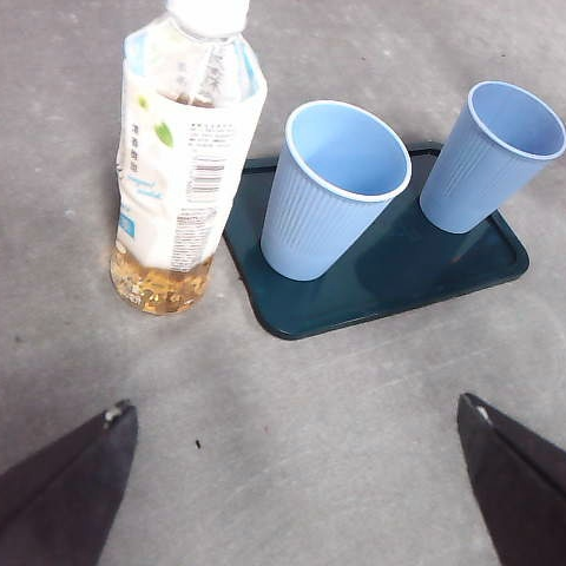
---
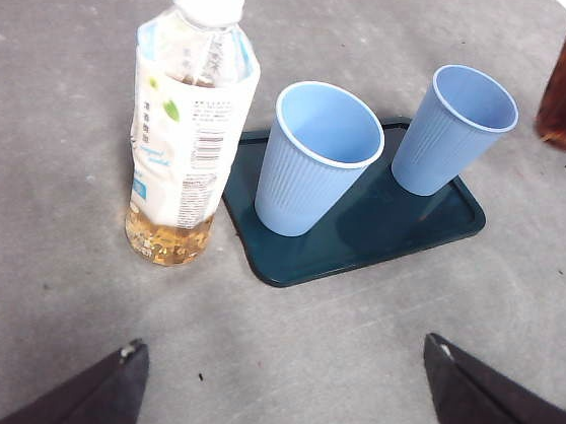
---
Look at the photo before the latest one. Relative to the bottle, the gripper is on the right.
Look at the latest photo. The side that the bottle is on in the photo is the left.
